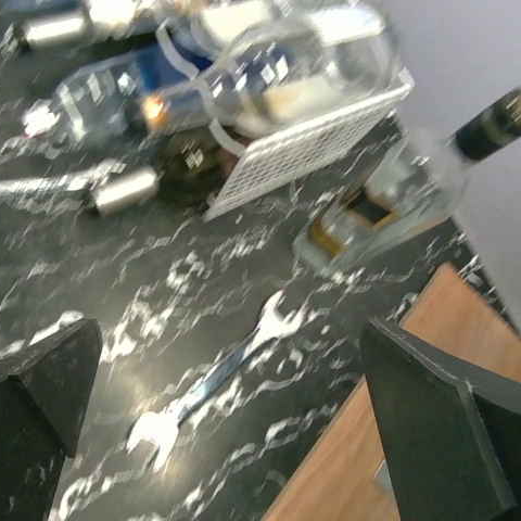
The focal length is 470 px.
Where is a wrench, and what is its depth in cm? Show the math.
Pixel: (156, 426)
Edges: (151, 442), (278, 312)
Apparent size = √((278 - 151)² + (442 - 312)²) = 182 px
Actual size ≈ 18.3 cm
Distance = focal length × actual size / apparent size = 470 × 18.3 / 182 = 47.3 cm
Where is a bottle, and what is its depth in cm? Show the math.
Pixel: (403, 198)
Edges: (392, 147), (450, 213)
Apparent size = √((450 - 392)² + (213 - 147)²) = 88 px
Actual size ≈ 7.4 cm
Distance = focal length × actual size / apparent size = 470 × 7.4 / 88 = 39.5 cm
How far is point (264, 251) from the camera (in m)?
0.527
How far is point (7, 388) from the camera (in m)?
0.089
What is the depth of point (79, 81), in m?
0.431
